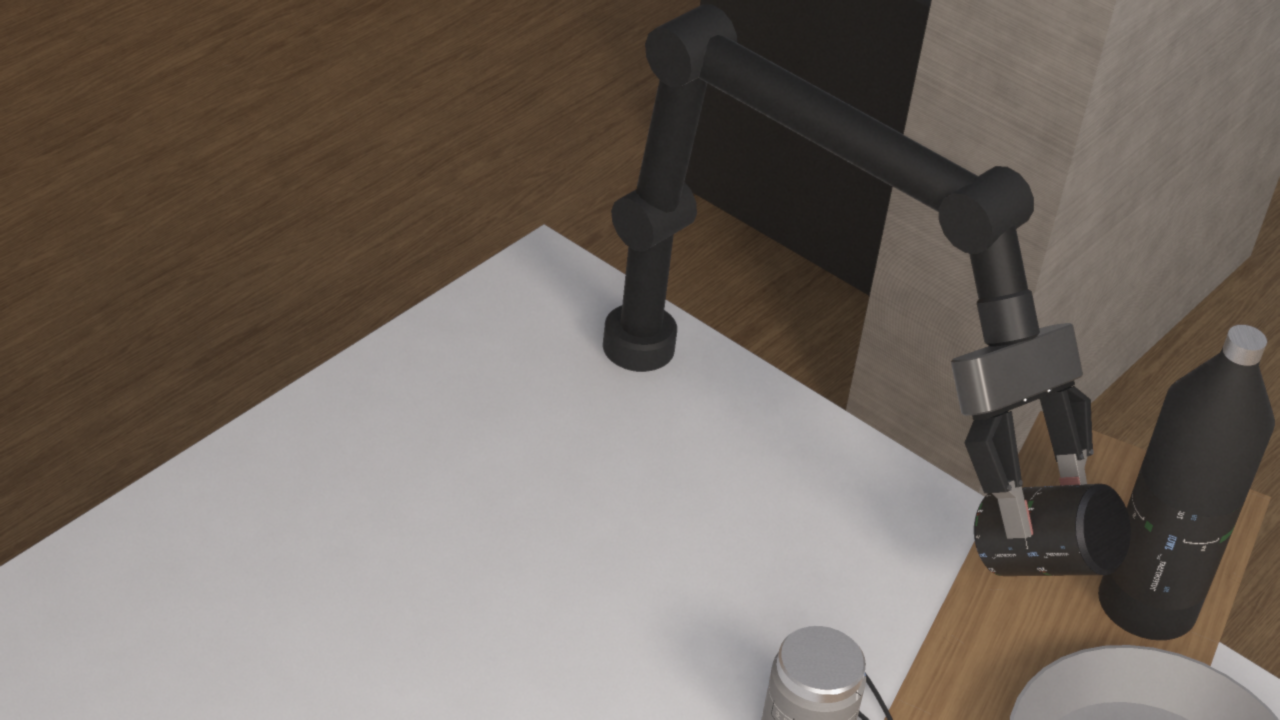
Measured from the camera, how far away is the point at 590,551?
180.4 centimetres

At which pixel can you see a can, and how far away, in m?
(1060, 533), 1.655 m

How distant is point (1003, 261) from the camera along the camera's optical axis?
5.469 feet

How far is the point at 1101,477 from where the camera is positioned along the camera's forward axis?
1.926 metres

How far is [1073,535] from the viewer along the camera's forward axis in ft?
5.400

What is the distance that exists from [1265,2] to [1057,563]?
1.616m

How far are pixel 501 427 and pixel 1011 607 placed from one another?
49.1 centimetres

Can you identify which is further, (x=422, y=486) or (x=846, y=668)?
(x=422, y=486)

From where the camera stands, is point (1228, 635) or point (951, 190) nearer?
point (951, 190)

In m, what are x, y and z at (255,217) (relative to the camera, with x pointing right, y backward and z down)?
(-0.659, -3.532, -0.244)

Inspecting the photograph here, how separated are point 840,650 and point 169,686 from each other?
538 mm

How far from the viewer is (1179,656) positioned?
170.9cm

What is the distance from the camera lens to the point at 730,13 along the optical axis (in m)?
3.411

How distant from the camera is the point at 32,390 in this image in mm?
3173

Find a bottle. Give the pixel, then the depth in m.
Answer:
(1191,490), 1.662 m

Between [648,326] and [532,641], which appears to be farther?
[648,326]

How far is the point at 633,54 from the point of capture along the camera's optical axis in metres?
4.004

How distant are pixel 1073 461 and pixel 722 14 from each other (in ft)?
1.571

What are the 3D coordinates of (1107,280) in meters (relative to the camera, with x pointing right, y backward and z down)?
(0.701, -3.090, -0.119)
